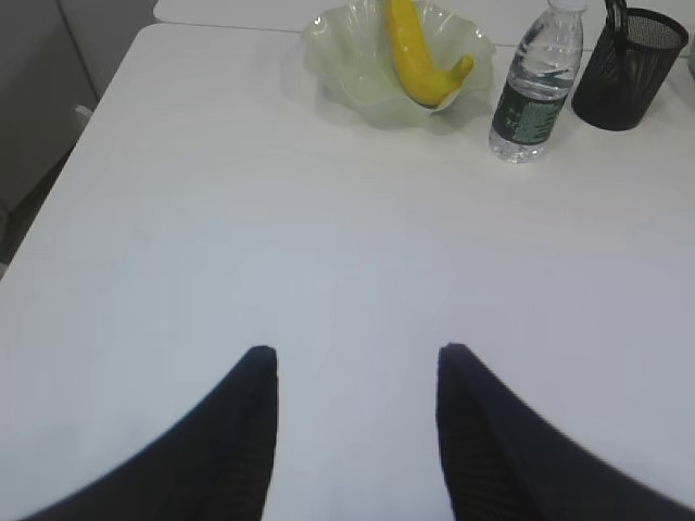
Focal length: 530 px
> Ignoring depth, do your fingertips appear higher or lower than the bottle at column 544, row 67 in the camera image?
Lower.
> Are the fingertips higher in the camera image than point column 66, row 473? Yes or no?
Yes.
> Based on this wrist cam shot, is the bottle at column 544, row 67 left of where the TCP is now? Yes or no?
No.
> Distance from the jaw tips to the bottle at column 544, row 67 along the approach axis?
40.7 centimetres.
